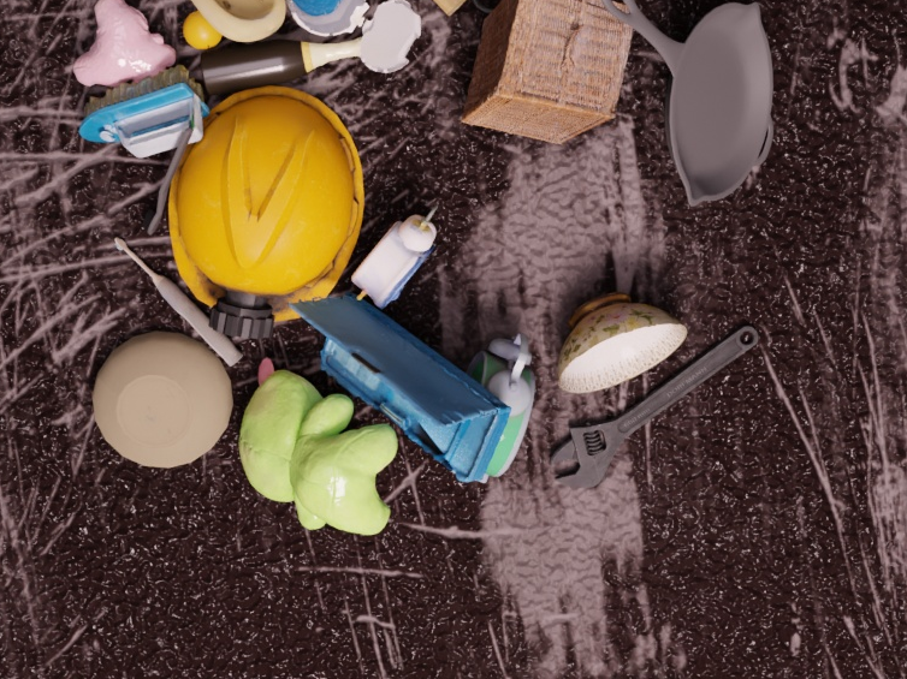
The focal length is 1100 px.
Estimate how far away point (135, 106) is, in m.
1.093
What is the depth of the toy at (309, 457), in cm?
114.3
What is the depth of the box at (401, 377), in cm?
109.4
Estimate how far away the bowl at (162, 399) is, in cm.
119.0
